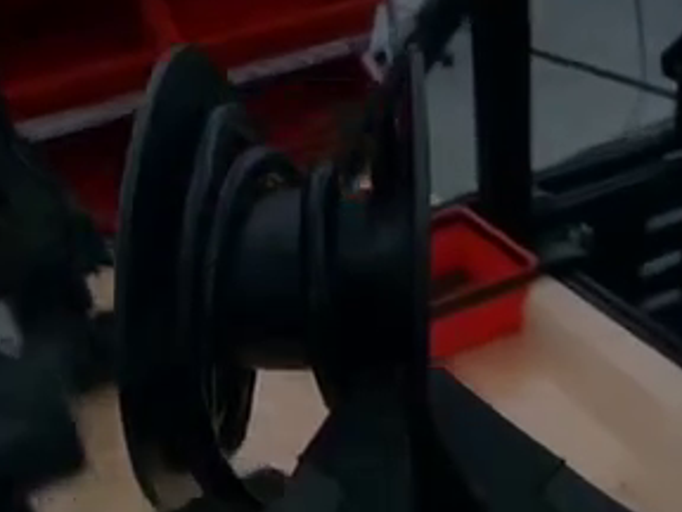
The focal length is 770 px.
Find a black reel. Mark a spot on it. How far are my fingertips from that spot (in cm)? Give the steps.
Where the fingertips would meet: pixel (417, 401), depth ≈ 11.0 cm
Black reel: pixel (271, 252), depth ≈ 11.5 cm
Forward = object depth − fingertip depth = 11.5 − 11.0 = 0.5 cm
Right of the fingertips ≈ -2.1 cm
Down from the fingertips ≈ -2.1 cm
Distance = √(forward² + right² + down²) = √(0.5² + (-2.1)² + (-2.1)²) = 3.0 cm
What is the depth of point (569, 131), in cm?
283.3
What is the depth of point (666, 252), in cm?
70.2
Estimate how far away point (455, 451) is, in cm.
7.9
